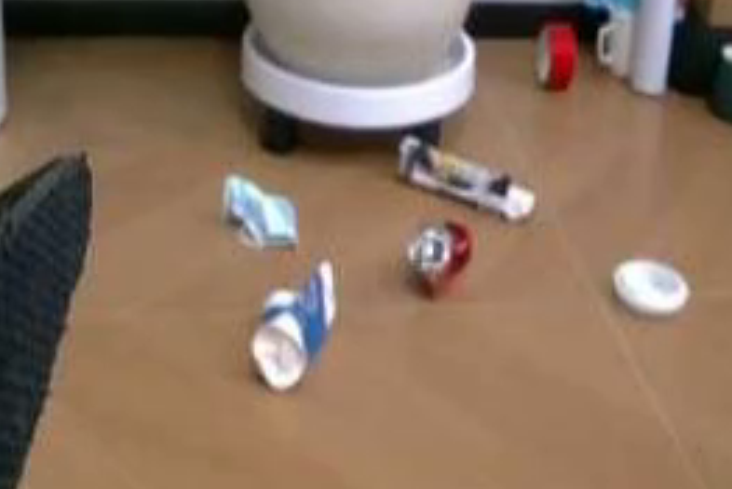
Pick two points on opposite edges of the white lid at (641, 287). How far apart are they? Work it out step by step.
Real size ≈ 9.3 cm
Opposite edges: (616, 287), (688, 287)
Apparent size = 688 − 616 = 72 px
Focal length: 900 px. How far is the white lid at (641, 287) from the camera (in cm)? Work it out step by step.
Distance = focal length × real size ÷ apparent size = 900 × 9.3 ÷ 72 = 116.2 cm
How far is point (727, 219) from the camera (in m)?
1.337
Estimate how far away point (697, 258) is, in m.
1.246
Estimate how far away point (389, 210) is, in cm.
131.1
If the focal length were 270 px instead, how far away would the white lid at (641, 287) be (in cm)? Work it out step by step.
Distance = focal length × real size ÷ apparent size = 270 × 9.3 ÷ 72 = 34.9 cm
